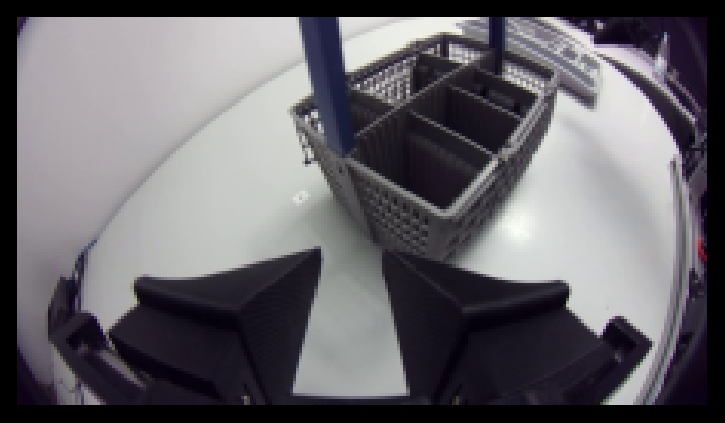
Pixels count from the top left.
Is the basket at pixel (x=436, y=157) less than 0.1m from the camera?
No
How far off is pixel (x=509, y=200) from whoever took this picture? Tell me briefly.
Depth: 0.218m.
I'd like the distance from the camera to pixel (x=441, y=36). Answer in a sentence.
The depth is 0.232m.
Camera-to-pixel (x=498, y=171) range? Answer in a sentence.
Pixel (x=498, y=171) sits about 0.112m away.
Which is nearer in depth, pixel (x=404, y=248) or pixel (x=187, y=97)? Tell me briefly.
pixel (x=404, y=248)
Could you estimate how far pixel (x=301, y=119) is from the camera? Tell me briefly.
0.173m, roughly.
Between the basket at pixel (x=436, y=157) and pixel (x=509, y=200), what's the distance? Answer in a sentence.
They're about 0.128m apart.
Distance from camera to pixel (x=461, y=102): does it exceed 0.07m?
Yes
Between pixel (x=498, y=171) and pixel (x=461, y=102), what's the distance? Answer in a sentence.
I get 0.084m.
